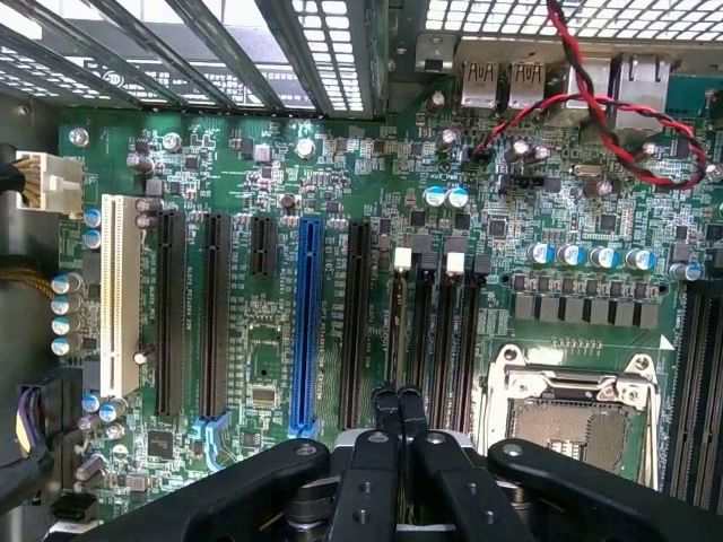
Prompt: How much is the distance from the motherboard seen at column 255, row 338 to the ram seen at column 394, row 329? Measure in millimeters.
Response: Roughly 62 mm.

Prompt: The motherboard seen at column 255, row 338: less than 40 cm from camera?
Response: Yes.

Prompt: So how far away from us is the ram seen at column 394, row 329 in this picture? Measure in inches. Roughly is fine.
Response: I'd estimate 7 in.

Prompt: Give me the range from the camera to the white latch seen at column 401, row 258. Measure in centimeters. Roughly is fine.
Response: The camera is 17 cm from the white latch seen at column 401, row 258.

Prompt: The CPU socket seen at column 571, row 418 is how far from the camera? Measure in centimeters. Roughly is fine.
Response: 19 cm.

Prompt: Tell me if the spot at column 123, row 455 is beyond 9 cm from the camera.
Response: Yes.

